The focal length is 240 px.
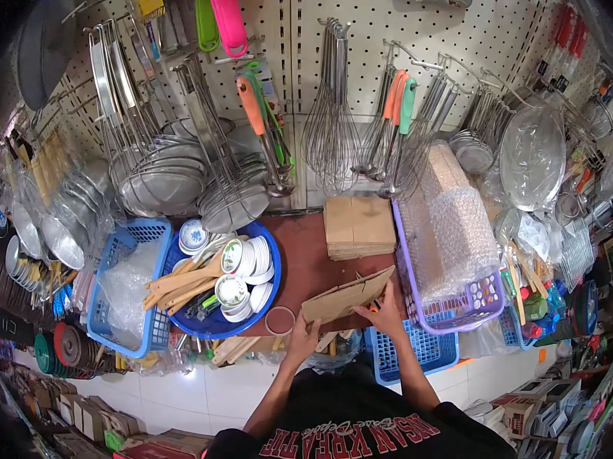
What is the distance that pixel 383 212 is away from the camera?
2.290 ft

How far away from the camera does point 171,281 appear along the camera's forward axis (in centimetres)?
50.2

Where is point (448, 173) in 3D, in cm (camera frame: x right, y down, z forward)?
(30.7, -12.3, 43.4)

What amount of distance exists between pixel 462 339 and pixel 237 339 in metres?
1.054

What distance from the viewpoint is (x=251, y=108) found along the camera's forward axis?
30.7 cm

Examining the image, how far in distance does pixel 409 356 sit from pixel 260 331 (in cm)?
41.5

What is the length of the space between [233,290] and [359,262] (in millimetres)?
383

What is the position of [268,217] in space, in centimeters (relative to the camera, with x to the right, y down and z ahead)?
(-12.9, -4.0, 80.2)

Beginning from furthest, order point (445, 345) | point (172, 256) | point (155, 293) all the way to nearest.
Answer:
point (445, 345) → point (172, 256) → point (155, 293)

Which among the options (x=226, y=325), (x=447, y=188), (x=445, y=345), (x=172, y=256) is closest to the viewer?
(x=447, y=188)

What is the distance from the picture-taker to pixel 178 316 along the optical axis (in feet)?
1.677

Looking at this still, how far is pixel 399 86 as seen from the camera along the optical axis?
0.312 metres

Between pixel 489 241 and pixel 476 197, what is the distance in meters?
0.101

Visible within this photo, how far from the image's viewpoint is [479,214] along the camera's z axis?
0.371 metres

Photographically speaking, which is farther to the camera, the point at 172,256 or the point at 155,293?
the point at 172,256

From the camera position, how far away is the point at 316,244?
0.758 m

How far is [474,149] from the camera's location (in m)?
0.416

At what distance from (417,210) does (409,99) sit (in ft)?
1.063

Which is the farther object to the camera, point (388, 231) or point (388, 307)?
point (388, 231)

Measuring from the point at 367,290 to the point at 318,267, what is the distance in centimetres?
25.5

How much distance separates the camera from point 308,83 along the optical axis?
15.66 inches

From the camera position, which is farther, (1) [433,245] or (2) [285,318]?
(2) [285,318]

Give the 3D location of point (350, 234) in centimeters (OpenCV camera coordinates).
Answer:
(12.5, 1.4, 67.0)
